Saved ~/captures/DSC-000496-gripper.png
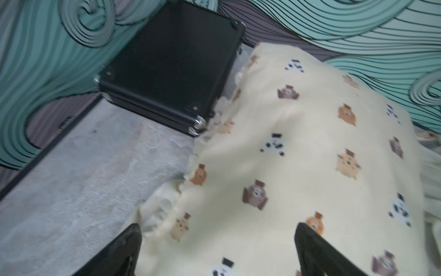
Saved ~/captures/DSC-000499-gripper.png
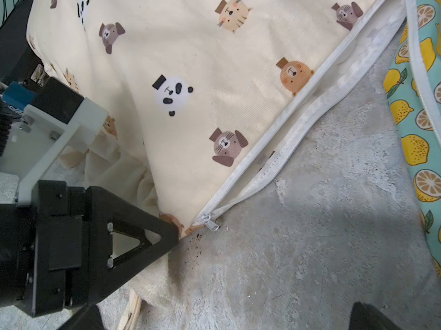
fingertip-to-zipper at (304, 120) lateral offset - right: 8 cm
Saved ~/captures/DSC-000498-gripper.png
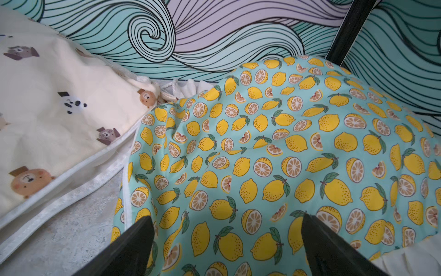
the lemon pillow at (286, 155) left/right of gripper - right
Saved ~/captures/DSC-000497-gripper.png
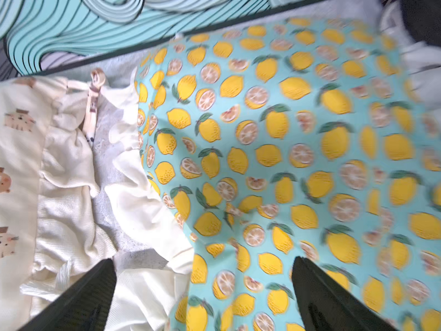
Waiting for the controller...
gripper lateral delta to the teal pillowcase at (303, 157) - right: 9 cm
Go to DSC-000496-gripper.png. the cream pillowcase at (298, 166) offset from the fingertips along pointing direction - 9 cm
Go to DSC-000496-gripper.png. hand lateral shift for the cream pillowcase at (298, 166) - right: 9 cm
